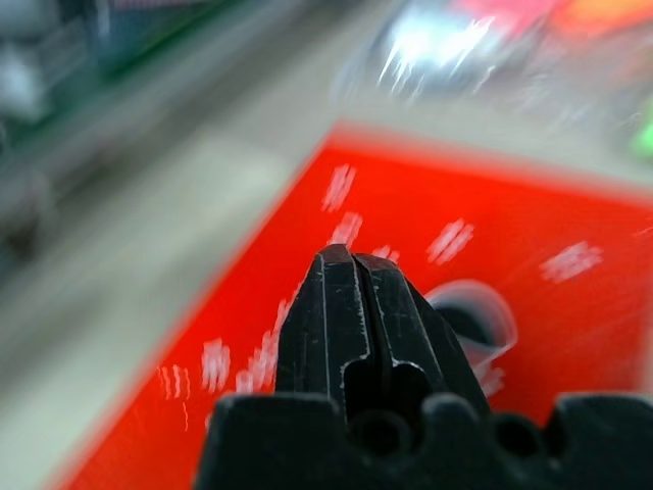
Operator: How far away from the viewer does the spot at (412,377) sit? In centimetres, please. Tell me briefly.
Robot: Somewhere near 6.1cm.
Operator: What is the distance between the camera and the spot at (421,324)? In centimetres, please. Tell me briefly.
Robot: Estimated at 6.9cm.
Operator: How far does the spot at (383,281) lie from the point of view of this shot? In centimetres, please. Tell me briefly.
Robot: Roughly 7.6cm from the viewpoint.
